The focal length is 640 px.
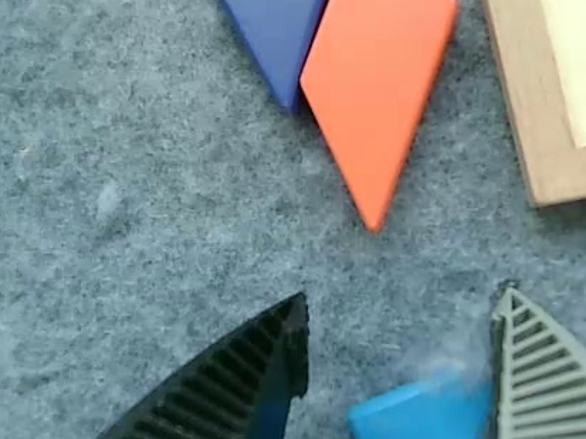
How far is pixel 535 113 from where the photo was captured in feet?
0.386

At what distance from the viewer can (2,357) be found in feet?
0.483

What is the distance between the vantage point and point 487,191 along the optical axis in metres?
0.126

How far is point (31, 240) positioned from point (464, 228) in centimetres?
9.5

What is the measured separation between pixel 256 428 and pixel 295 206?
0.051 metres

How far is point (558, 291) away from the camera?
0.122 metres

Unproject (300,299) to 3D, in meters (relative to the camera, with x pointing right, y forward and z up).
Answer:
(0.001, 0.125, -0.016)

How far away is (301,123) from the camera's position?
136mm

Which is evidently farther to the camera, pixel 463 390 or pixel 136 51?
pixel 136 51

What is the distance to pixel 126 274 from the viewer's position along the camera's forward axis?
14.2cm

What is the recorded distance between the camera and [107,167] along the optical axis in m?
0.145

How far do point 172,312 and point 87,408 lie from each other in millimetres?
28

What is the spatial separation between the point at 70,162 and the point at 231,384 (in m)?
0.072

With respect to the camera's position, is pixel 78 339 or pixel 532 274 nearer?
pixel 532 274

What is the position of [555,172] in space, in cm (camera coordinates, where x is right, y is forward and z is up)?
(4.8, 11.6, 0.9)

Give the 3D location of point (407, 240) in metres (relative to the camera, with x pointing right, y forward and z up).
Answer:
(0.023, 0.129, -0.004)

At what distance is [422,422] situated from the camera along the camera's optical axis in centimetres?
12.0

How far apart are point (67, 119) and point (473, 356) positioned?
0.334ft

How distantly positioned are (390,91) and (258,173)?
34 mm

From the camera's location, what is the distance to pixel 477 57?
129mm
